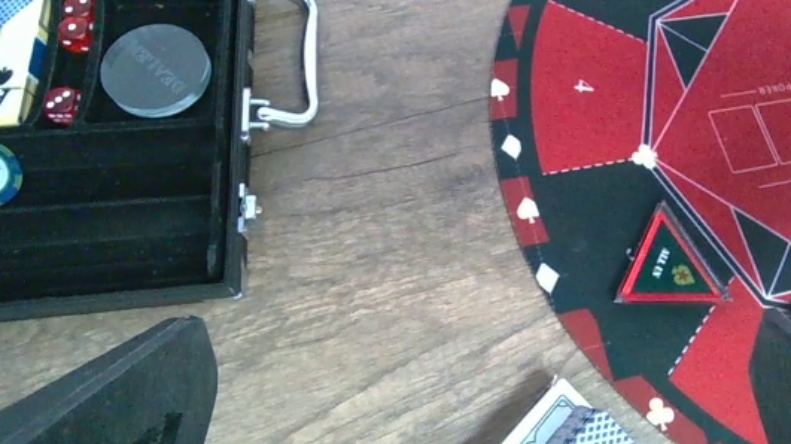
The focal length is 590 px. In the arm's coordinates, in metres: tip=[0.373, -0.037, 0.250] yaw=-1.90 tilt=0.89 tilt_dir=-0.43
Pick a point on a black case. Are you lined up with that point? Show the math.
Black case: pixel (131, 212)
Where the gripper would land if it went straight down: (428, 396)
Error right in the picture ≈ -0.161 m
Error up in the picture ≈ 0.089 m
Picture right, in the arm's axes = (cos(yaw), sin(yaw)) = (cos(-1.90), sin(-1.90)) = (-0.323, -0.946)
Picture up, in the arm's axes = (-sin(yaw), cos(yaw)) = (0.946, -0.323)
Move = error right × picture right + error up × picture up = -0.161 × (-0.323, -0.946) + 0.089 × (0.946, -0.323) = (0.136, 0.124) m
New position = tip + move = (0.373, -0.037) + (0.136, 0.124) = (0.509, 0.087) m
Distance to move = √(0.136² + 0.124²) = 0.184 m
Lined up (within 0.02 m)? 0.184 ≥ 0.02, so no
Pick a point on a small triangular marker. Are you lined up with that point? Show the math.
Small triangular marker: pixel (668, 271)
Where the gripper would land if it went straight down: (428, 396)
Error right in the picture ≈ 0.140 m
Error up in the picture ≈ 0.068 m
Picture right, in the arm's axes = (cos(yaw), sin(yaw)) = (cos(-1.90), sin(-1.90)) = (-0.323, -0.946)
Picture up, in the arm's axes = (-sin(yaw), cos(yaw)) = (0.946, -0.323)
Move = error right × picture right + error up × picture up = 0.140 × (-0.323, -0.946) + 0.068 × (0.946, -0.323) = (0.019, -0.154) m
New position = tip + move = (0.373, -0.037) + (0.019, -0.154) = (0.392, -0.191) m
Distance to move = √(0.019² + (-0.154)²) = 0.155 m
Lined up (within 0.02 m)? 0.155 ≥ 0.02, so no
